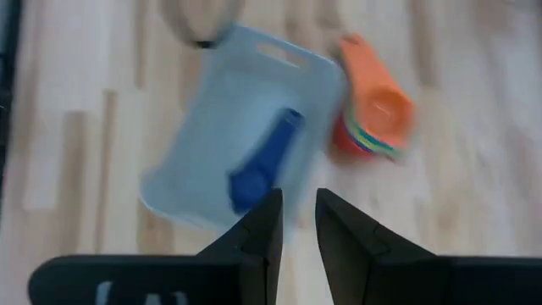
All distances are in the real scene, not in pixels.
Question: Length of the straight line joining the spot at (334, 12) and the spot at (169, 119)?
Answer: 26.3 cm.

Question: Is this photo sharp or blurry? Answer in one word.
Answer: Blurry

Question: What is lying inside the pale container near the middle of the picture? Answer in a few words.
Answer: A blue scoop-like utensil

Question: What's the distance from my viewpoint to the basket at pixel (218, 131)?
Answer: 33.5 cm.

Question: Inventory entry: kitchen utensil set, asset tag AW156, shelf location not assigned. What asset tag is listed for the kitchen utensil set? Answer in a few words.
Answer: AW156

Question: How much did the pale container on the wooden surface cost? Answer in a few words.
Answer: Can't tell from the photo

